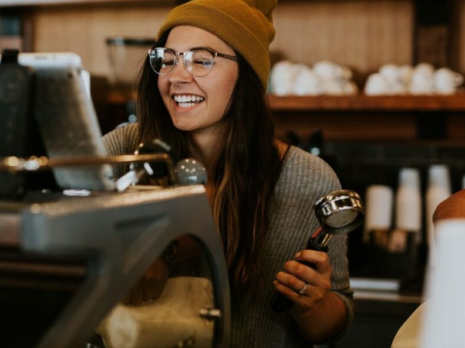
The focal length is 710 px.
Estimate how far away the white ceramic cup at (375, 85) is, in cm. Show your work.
Edges: (363, 88), (388, 88)
Real size: about 9.2 cm
Apparent size = 388 - 363 = 25 px
Distance from the camera = focal length * real size / apparent size = 710 * 9.2 / 25 = 261.3 cm
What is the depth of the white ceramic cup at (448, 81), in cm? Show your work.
Edges: (433, 80), (464, 80)
Real size: about 11.4 cm
Apparent size = 464 - 433 = 31 px
Distance from the camera = focal length * real size / apparent size = 710 * 11.4 / 31 = 261.1 cm
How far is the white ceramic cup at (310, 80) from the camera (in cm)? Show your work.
Edges: (293, 83), (322, 83)
Real size: about 11.0 cm
Apparent size = 322 - 293 = 29 px
Distance from the camera = focal length * real size / apparent size = 710 * 11.0 / 29 = 269.3 cm
